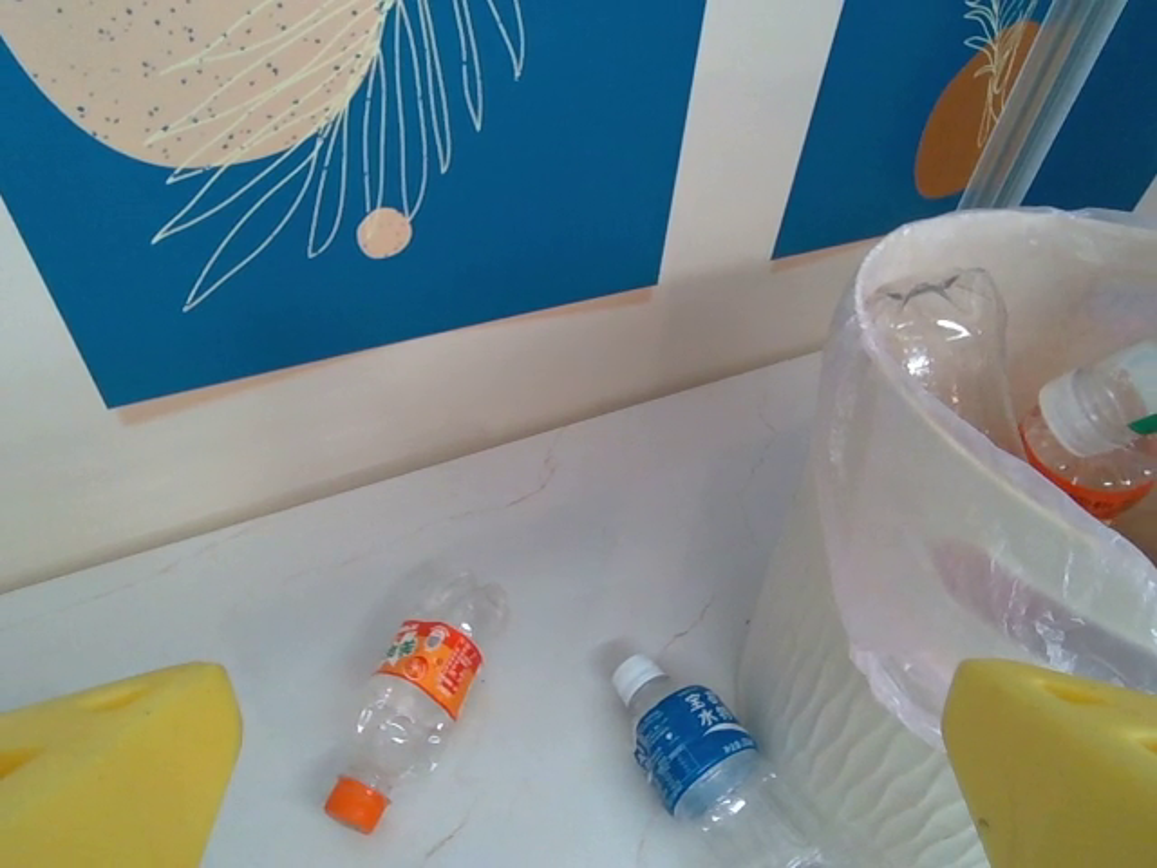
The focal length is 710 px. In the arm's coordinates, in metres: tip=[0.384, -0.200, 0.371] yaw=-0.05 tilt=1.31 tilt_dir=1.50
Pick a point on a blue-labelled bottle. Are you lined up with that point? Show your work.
Blue-labelled bottle: pixel (698, 751)
Where the gripper would land if lowered vertically: below the picture
Gap right in the picture ≈ 0.083 m
Gap up in the picture ≈ 0.132 m
Picture right, in the arm's axes = (cos(yaw), sin(yaw)) = (cos(-0.05), sin(-0.05)) = (0.999, -0.050)
Picture up, in the arm's axes = (-sin(yaw), cos(yaw)) = (0.050, 0.999)
Move = gap right · picture right + gap up · picture up = 0.083 · (0.999, -0.050) + 0.132 · (0.050, 0.999) = (0.090, 0.128) m
Goal = tip + move = (0.384, -0.200) + (0.090, 0.128) = (0.474, -0.072) m
Length of the move = √(0.090² + 0.128²) = 0.156 m
Lined up (within 0.02 m)? 0.156 ≥ 0.02, so no
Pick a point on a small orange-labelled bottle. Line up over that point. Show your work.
Small orange-labelled bottle: pixel (422, 697)
Where the gripper would land if lowered vertically: below the picture
Gap right in the picture ≈ -0.071 m
Gap up in the picture ≈ 0.161 m
Picture right, in the arm's axes = (cos(yaw), sin(yaw)) = (cos(-0.05), sin(-0.05)) = (0.999, -0.050)
Picture up, in the arm's axes = (-sin(yaw), cos(yaw)) = (0.050, 0.999)
Move = gap right · picture right + gap up · picture up = -0.071 · (0.999, -0.050) + 0.161 · (0.050, 0.999) = (-0.063, 0.164) m
Goal = tip + move = (0.384, -0.200) + (-0.063, 0.164) = (0.321, -0.036) m
Length of the move = √((-0.063)² + 0.164²) = 0.176 m
Lined up to begin with (within 0.02 m)? 0.176 ≥ 0.02, so no
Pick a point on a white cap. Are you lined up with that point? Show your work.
White cap: pixel (1085, 434)
Where the gripper would land if lowered vertically: below the picture
Gap right in the picture ≈ 0.259 m
Gap up in the picture ≈ 0.219 m
Picture right, in the arm's axes = (cos(yaw), sin(yaw)) = (cos(-0.05), sin(-0.05)) = (0.999, -0.050)
Picture up, in the arm's axes = (-sin(yaw), cos(yaw)) = (0.050, 0.999)
Move = gap right · picture right + gap up · picture up = 0.259 · (0.999, -0.050) + 0.219 · (0.050, 0.999) = (0.270, 0.206) m
Goal = tip + move = (0.384, -0.200) + (0.270, 0.206) = (0.654, 0.006) m
Length of the move = √(0.270² + 0.206²) = 0.340 m
Lined up (within 0.02 m)? 0.340 ≥ 0.02, so no
